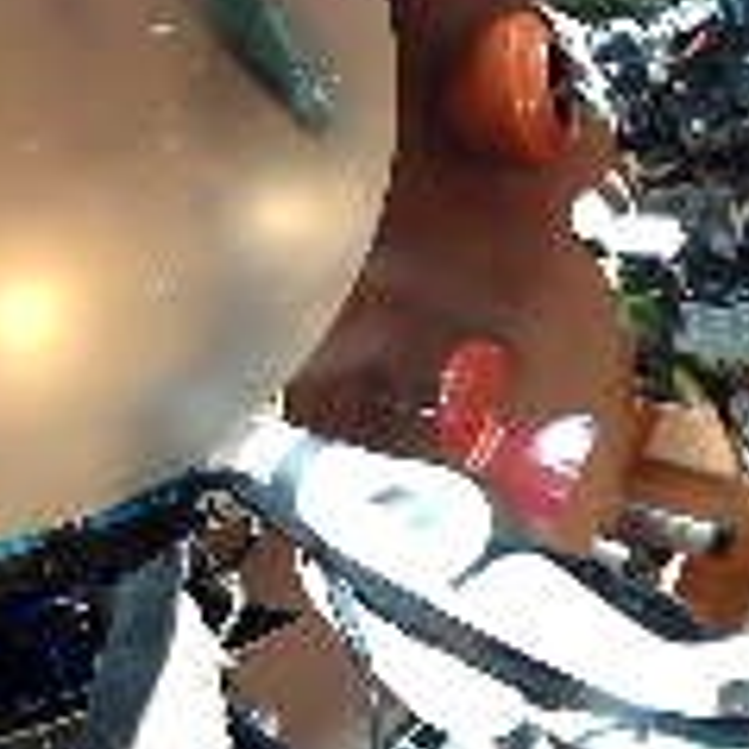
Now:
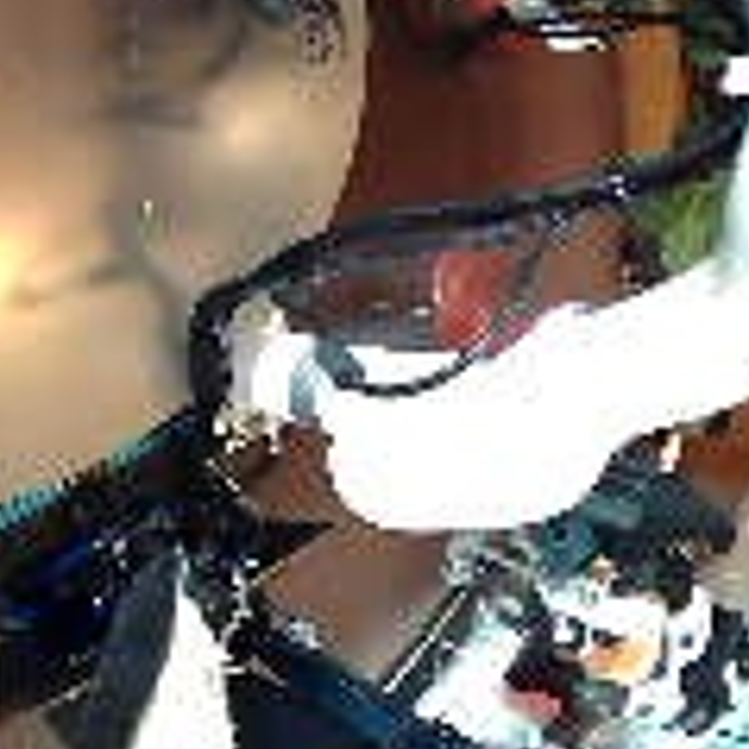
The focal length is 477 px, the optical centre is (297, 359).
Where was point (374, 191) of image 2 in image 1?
[392, 289]
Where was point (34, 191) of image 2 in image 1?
[59, 252]
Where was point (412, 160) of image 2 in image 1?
[433, 263]
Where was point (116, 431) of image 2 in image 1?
[108, 484]
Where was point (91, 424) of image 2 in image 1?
[85, 474]
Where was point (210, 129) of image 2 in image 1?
[233, 220]
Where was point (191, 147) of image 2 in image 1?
[213, 234]
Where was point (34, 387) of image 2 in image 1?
[29, 436]
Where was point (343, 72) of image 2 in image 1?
[367, 177]
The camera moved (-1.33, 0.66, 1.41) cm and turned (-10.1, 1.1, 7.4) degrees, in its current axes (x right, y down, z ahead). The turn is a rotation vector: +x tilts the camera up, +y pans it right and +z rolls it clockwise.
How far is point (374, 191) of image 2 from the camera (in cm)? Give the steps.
In image 1: (392, 289)
Lens distortion: small
With the camera's turn undone = (392, 289) rotated by (10.1, -1.1, -7.4) degrees = (371, 189)
Disparity in x = 371 − 374 = -3 px, too small to triangulate
Depth ≈ 175.6 cm
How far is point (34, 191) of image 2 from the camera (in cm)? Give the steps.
In image 1: (59, 252)
Lens distortion: too large to triangulate
Depth ≈ 31.4 cm
